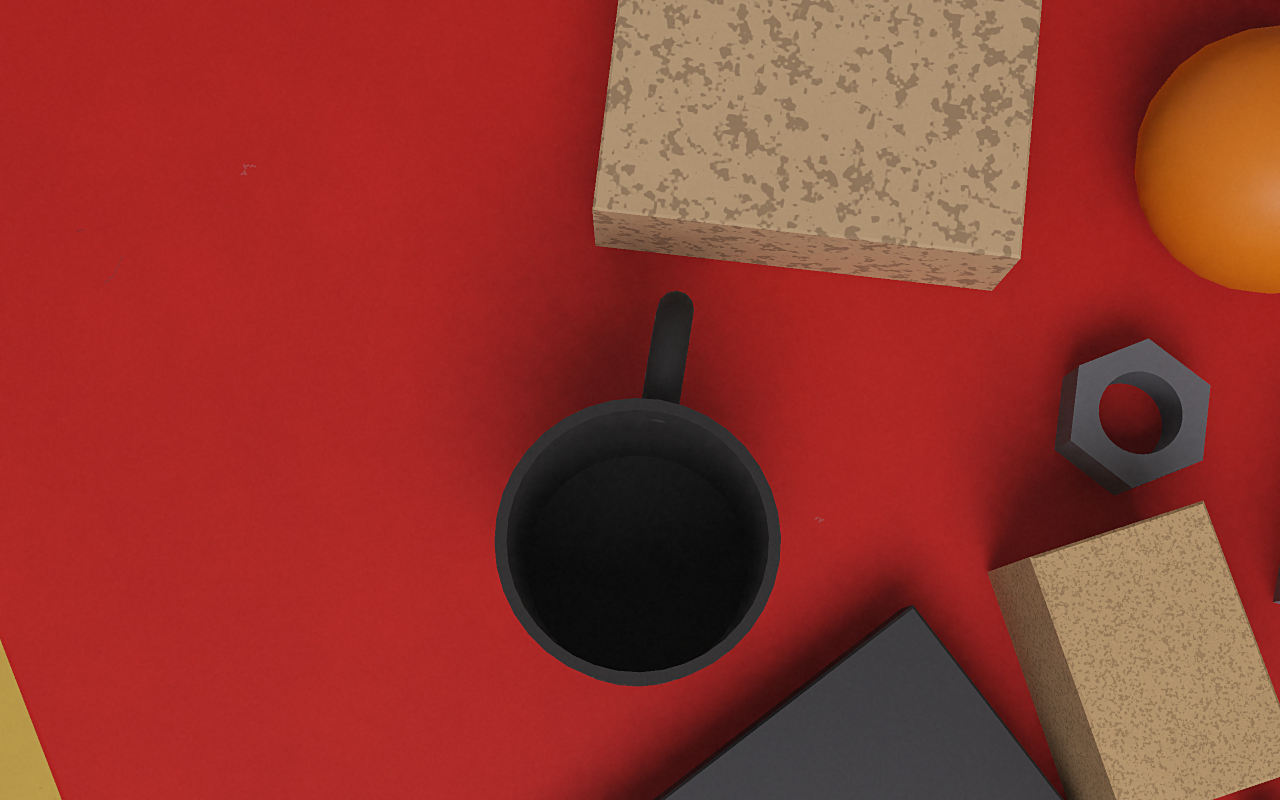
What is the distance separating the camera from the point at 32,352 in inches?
21.31

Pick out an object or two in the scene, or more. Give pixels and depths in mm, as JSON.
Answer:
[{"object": "nut", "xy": [1169, 396], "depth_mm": 526}]

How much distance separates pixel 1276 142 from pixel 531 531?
0.234 m

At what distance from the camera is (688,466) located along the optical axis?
528 millimetres

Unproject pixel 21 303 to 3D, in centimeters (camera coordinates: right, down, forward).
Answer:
(-18.8, -2.9, 54.4)

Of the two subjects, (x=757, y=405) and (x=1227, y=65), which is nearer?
(x=1227, y=65)

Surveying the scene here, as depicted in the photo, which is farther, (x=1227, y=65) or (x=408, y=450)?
(x=408, y=450)

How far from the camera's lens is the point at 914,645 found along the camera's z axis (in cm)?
50.3

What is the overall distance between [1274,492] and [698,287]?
7.21 inches

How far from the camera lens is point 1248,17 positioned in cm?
56.0

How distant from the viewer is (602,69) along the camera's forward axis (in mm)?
556

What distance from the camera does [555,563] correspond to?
52.7 centimetres

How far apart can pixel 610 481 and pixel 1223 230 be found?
7.39 inches

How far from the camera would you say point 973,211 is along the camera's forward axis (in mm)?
505

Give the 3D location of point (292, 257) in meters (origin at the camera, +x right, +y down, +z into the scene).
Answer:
(-0.106, -0.044, 0.546)

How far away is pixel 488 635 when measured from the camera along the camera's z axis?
528 mm

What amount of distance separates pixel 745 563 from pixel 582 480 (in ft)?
0.177

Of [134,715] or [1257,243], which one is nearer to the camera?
[1257,243]
